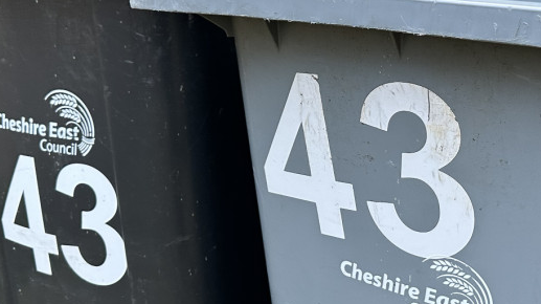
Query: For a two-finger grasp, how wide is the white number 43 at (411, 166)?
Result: About 0.211 m
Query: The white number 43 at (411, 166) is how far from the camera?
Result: About 1.010 m
